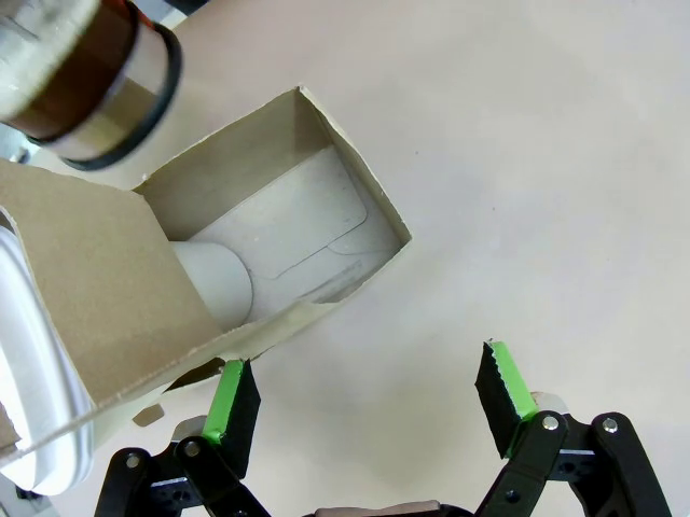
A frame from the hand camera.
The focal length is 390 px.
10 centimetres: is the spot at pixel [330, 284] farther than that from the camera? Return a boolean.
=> true
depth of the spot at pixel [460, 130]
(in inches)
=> 9 inches
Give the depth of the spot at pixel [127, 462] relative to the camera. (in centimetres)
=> 8 centimetres
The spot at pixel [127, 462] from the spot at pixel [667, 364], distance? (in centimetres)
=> 32 centimetres
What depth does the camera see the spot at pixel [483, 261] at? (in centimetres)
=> 23 centimetres
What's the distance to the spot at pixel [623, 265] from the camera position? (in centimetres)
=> 22 centimetres
